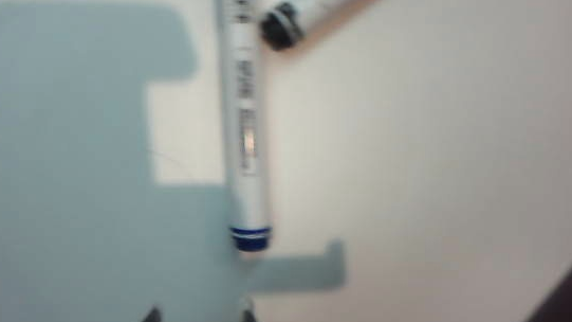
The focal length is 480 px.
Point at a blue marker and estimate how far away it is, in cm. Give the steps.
Position in the image: (241, 83)
Endpoints: (220, 68), (259, 65)
Size in the image = sqrt((259 - 220)^2 + (68 - 65)^2) = 39 px
True size: about 1.5 cm
Distance = focal length * true size / size in the image = 480 * 1.5 / 39 = 18.5 cm
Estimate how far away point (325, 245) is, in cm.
19.3
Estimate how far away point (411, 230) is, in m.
0.198
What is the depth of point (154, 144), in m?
0.183
